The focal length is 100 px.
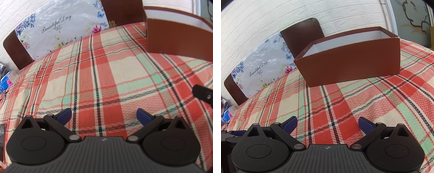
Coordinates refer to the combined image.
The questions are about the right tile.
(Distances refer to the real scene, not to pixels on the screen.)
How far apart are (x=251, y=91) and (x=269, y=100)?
351mm

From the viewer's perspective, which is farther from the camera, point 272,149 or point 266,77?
point 266,77

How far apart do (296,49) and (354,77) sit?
0.392 meters

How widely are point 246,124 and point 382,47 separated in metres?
0.532

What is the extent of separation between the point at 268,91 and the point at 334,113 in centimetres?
39.8

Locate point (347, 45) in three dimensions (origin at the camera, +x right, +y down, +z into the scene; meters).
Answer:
(0.040, -0.104, 0.192)

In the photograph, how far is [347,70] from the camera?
241 millimetres

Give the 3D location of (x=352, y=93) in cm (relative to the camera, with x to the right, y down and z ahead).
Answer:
(5.5, 0.1, 22.0)

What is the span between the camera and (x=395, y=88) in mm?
176

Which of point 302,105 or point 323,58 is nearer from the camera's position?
point 323,58

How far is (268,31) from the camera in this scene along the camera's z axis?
1.311 feet

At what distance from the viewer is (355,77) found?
0.828ft

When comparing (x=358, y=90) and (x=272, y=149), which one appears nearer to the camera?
(x=272, y=149)

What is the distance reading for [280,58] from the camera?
1.601ft

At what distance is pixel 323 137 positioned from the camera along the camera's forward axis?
162 mm

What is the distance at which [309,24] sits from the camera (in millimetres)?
424

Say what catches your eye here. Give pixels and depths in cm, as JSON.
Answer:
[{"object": "white brick wall", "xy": [260, 26], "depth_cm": 36.6}, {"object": "brown box", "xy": [348, 64], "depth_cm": 22.6}]

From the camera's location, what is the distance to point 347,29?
49.5 cm
